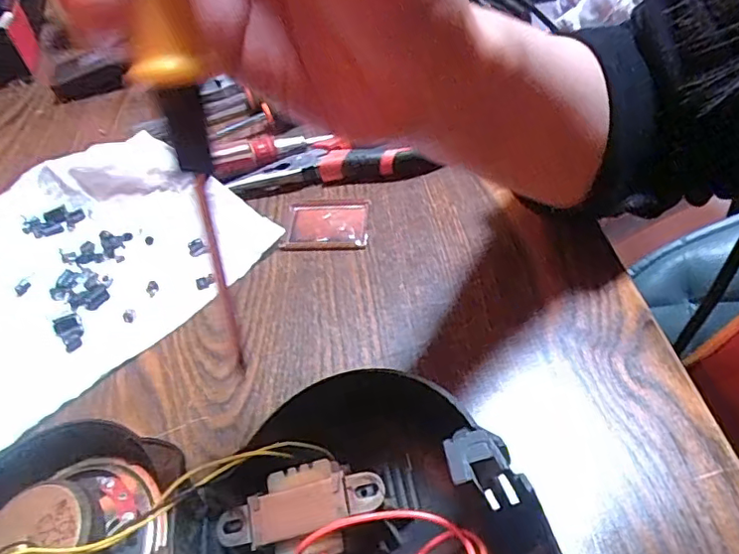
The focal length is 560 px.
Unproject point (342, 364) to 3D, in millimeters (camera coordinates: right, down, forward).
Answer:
(-13, 42, 272)

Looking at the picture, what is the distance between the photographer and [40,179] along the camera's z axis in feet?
1.207

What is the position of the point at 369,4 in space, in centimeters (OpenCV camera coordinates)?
(0.0, -6.4, 13.3)

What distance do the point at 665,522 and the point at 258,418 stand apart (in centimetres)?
17.0

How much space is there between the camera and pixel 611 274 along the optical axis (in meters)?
0.291

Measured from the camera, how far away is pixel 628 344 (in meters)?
0.262

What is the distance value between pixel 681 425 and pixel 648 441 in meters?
0.016

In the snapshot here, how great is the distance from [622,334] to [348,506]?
0.158m

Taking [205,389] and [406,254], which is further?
[406,254]

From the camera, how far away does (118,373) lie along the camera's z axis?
0.280m

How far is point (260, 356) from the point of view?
0.279 m

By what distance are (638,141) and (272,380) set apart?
8.32 inches

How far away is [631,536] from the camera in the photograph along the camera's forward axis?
0.683ft

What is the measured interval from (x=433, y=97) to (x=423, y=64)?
0.016 metres

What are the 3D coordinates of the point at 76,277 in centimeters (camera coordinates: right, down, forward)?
(-16.8, 0.0, 32.3)

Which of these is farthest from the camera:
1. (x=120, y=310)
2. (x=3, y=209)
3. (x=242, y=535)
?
(x=3, y=209)

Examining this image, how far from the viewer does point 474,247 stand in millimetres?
311

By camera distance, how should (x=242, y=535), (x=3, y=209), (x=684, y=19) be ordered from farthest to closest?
(x=3, y=209) → (x=684, y=19) → (x=242, y=535)

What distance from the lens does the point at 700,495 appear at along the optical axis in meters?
0.215

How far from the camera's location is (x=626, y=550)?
0.206m

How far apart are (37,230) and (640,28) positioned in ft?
1.172

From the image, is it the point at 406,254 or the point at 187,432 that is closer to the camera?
the point at 187,432
